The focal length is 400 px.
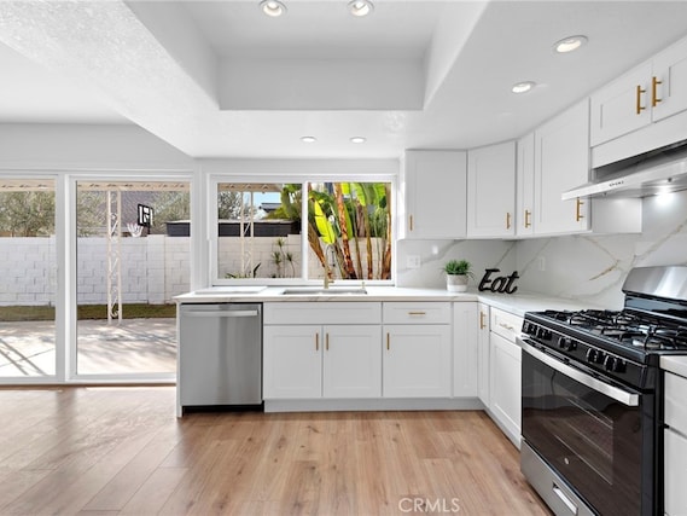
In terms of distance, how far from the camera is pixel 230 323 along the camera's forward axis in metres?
3.01

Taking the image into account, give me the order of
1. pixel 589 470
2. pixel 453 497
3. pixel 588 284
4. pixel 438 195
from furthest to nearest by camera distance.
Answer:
1. pixel 438 195
2. pixel 588 284
3. pixel 453 497
4. pixel 589 470

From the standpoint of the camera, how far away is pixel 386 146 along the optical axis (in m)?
3.23

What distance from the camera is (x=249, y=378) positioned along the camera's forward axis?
9.89ft

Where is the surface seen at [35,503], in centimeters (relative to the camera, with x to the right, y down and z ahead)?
(-151, 120, 198)

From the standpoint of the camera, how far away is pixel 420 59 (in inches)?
92.2

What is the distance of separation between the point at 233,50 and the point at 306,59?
1.35ft

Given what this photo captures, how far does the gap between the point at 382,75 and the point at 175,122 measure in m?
1.38

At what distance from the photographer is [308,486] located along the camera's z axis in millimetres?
2098

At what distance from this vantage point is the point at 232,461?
7.73ft

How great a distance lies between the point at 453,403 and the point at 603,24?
2.56 meters

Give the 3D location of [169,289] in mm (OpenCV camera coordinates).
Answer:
(-1634, 295, 3786)

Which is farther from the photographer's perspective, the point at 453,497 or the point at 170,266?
the point at 170,266

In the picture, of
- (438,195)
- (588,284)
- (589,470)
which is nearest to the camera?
(589,470)

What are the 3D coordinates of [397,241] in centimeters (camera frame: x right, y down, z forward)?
(51, -16, 374)

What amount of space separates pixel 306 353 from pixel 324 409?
46 centimetres

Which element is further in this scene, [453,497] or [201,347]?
[201,347]

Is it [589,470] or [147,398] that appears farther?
[147,398]

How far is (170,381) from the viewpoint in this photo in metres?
3.71

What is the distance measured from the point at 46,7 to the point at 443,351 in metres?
2.88

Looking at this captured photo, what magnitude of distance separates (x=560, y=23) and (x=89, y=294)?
4112 mm

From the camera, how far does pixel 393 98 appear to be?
2.38 m

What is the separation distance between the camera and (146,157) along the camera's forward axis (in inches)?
143
